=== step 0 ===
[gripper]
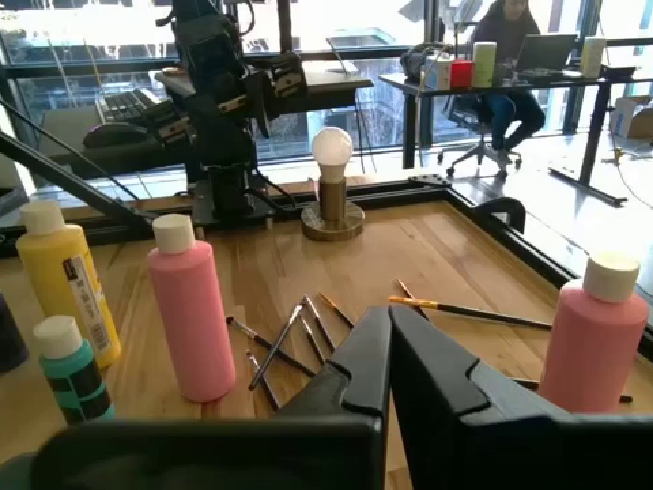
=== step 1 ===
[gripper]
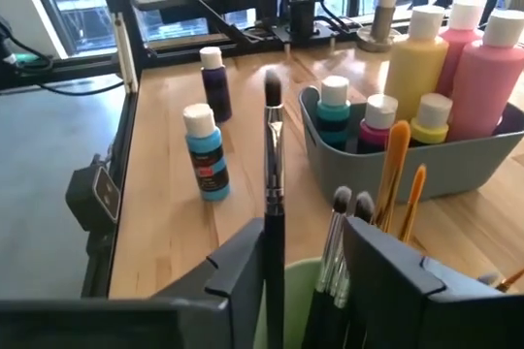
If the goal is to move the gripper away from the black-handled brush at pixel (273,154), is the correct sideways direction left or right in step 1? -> right
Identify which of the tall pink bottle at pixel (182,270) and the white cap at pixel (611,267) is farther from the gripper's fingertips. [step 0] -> tall pink bottle
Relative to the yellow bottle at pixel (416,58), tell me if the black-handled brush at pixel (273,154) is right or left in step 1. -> left
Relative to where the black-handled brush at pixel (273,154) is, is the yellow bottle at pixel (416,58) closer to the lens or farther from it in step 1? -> farther
